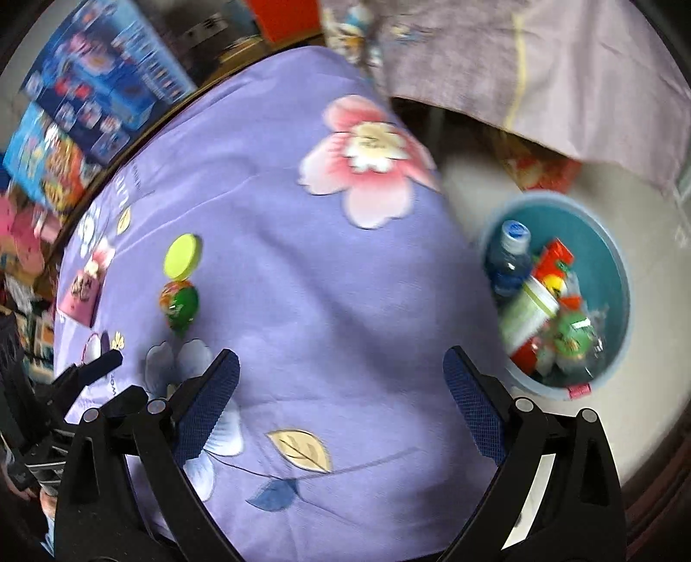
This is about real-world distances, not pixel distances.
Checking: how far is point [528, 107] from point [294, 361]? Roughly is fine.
522 millimetres

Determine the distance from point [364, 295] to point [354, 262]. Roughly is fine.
29 millimetres

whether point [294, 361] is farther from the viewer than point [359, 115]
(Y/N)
N

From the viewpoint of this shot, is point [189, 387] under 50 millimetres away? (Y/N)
N

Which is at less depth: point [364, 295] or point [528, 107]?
point [364, 295]

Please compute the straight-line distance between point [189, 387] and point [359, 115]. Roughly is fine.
266 millimetres

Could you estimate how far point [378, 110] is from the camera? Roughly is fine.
247 millimetres

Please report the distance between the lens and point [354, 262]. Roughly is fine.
203 millimetres

